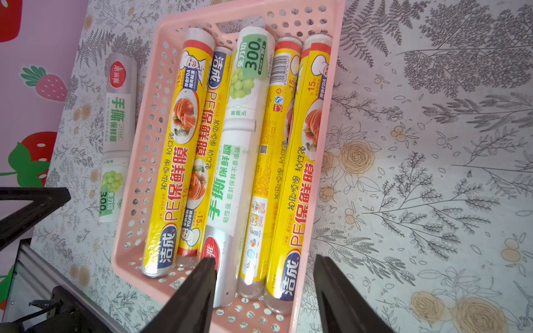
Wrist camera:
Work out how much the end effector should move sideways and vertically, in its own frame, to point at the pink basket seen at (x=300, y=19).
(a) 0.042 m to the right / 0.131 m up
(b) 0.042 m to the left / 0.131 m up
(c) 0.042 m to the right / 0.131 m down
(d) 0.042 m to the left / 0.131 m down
a
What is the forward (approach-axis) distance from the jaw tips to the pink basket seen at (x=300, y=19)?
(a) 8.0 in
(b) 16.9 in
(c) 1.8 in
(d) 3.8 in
a
